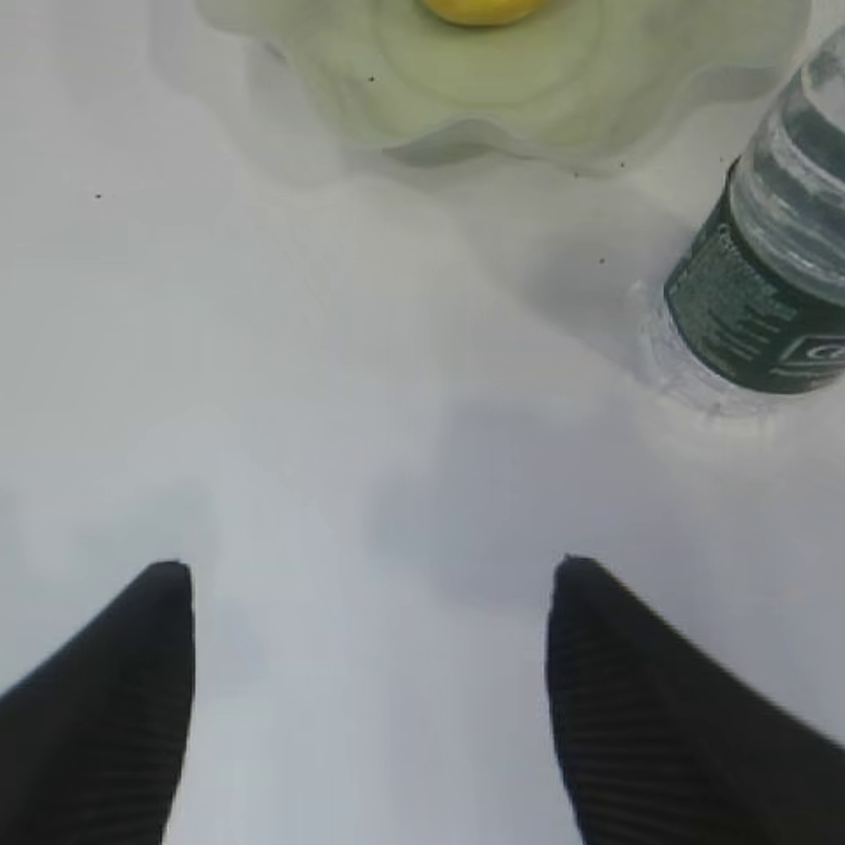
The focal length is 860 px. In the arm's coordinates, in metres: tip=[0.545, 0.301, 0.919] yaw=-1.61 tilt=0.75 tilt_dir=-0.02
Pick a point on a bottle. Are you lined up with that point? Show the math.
Bottle: at (794, 280)
Going straight down, the gripper lands at: (371, 688)
Gap right in the image ≈ 0.104 m
Gap up in the image ≈ 0.091 m
Image right, in the arm's axes = (cos(yaw), sin(yaw)) = (cos(-1.61), sin(-1.61)) = (-0.039, -0.999)
Image up, in the arm's axes = (-sin(yaw), cos(yaw)) = (0.999, -0.039)
Move = gap right × image right + gap up × image up = 0.104 × (-0.039, -0.999) + 0.091 × (0.999, -0.039) = (0.087, -0.107) m
Target = tip + move = (0.545, 0.301) + (0.087, -0.107) = (0.632, 0.194) m
Distance to move = √(0.087² + (-0.107)²) = 0.138 m
Lined up (within 0.02 m)? 0.138 ≥ 0.02, so no
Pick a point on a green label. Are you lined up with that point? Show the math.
Green label: at (773, 338)
Going straight down, the gripper lands at: (371, 688)
Gap right in the image ≈ 0.108 m
Gap up in the image ≈ 0.086 m
Image right, in the arm's axes = (cos(yaw), sin(yaw)) = (cos(-1.61), sin(-1.61)) = (-0.039, -0.999)
Image up, in the arm's axes = (-sin(yaw), cos(yaw)) = (0.999, -0.039)
Move = gap right × image right + gap up × image up = 0.108 × (-0.039, -0.999) + 0.086 × (0.999, -0.039) = (0.082, -0.111) m
Target = tip + move = (0.545, 0.301) + (0.082, -0.111) = (0.627, 0.190) m
Distance to move = √(0.082² + (-0.111)²) = 0.138 m
Lined up (within 0.02 m)? 0.138 ≥ 0.02, so no
